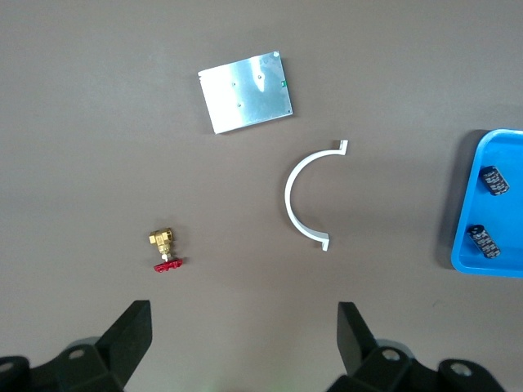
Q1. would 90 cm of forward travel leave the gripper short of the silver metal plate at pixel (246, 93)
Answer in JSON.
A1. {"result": false}

